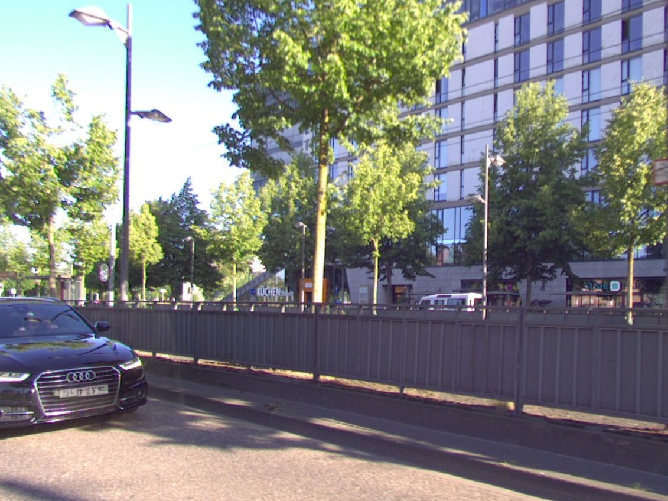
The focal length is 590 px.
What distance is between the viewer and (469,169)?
50247 millimetres

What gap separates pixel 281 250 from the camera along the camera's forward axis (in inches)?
1755

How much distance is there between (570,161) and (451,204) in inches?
804

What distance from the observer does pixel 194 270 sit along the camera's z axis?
5927 centimetres

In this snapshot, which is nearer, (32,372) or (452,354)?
(452,354)

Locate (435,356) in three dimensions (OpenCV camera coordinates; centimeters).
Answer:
(104, 104, 585)

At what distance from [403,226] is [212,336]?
623 inches

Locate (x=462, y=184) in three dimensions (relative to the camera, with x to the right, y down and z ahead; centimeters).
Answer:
(1131, -566, 5100)

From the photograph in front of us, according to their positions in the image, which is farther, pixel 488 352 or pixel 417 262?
pixel 417 262

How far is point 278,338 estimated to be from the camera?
25.6 ft

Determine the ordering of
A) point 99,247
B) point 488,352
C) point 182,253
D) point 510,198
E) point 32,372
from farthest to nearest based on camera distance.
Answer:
point 182,253
point 99,247
point 510,198
point 32,372
point 488,352

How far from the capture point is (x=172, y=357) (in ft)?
34.3

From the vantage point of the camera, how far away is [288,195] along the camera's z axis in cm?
4438

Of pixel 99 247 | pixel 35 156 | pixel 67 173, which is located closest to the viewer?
pixel 35 156

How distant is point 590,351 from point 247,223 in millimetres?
26003

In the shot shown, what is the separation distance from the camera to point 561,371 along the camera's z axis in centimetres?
481

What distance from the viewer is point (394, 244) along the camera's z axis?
3581 centimetres

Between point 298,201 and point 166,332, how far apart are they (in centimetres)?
3390

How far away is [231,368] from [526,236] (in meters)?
22.8

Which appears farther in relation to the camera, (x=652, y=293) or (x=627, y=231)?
(x=652, y=293)

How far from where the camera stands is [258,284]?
239 ft

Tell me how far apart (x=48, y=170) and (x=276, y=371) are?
34.9 feet

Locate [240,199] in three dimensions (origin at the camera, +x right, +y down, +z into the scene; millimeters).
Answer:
(-4642, -2477, 30803)
